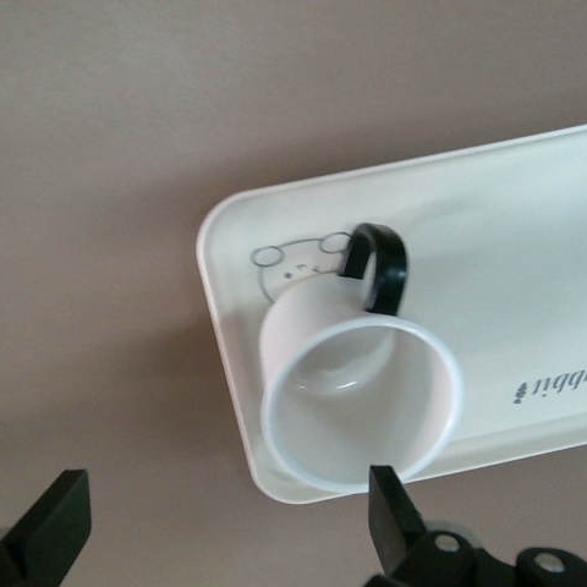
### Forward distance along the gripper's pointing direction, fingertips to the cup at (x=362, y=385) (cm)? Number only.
15

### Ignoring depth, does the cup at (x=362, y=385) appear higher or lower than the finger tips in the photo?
higher

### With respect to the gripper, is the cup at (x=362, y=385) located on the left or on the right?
right

